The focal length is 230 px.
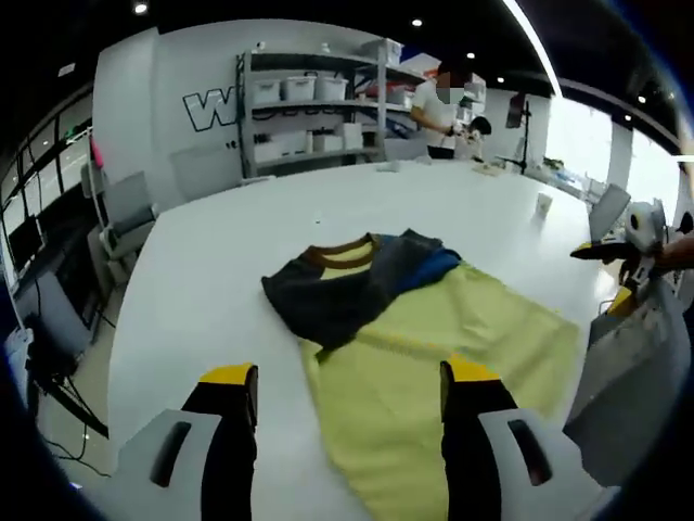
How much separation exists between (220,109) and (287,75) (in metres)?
0.870

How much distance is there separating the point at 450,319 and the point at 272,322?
22.8cm

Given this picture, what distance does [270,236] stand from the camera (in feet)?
1.573

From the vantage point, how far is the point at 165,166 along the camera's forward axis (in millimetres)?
1577

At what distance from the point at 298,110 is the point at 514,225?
8.751 ft

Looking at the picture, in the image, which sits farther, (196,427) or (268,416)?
(268,416)

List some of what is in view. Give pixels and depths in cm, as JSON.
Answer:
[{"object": "small cup", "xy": [543, 203], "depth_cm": 60.4}, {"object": "brown collar", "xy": [349, 262], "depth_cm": 37.6}, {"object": "white table", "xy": [217, 271], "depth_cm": 36.9}, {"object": "person", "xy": [445, 109], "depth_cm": 141.1}]

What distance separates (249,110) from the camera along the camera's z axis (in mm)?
1502

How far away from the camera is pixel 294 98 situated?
1.695 m

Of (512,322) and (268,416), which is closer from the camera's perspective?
(268,416)

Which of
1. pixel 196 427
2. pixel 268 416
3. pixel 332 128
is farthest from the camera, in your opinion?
pixel 332 128

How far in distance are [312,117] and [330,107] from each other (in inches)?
10.12

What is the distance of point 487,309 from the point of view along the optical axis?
276 millimetres

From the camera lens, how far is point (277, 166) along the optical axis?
2352mm

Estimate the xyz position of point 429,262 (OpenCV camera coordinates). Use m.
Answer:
(0.125, 0.003, 0.351)

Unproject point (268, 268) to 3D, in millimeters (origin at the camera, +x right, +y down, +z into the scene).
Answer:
(-142, 14, 379)

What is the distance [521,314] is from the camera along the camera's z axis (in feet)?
0.864

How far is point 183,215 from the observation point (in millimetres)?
654
